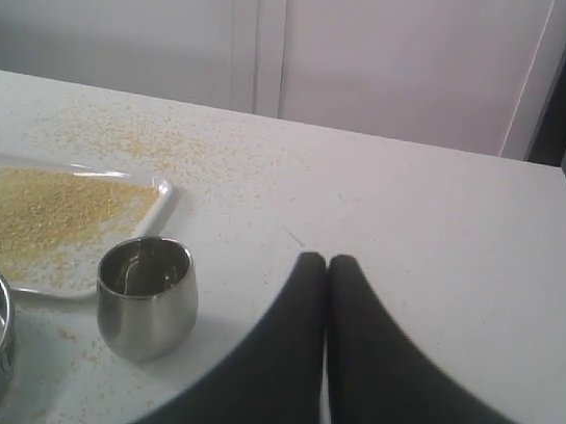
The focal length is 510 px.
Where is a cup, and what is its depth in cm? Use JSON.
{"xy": [147, 281], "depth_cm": 42.8}
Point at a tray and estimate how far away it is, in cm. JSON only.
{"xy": [73, 267], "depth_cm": 48.3}
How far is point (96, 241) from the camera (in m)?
0.514
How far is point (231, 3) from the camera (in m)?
1.068
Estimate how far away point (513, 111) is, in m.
1.085
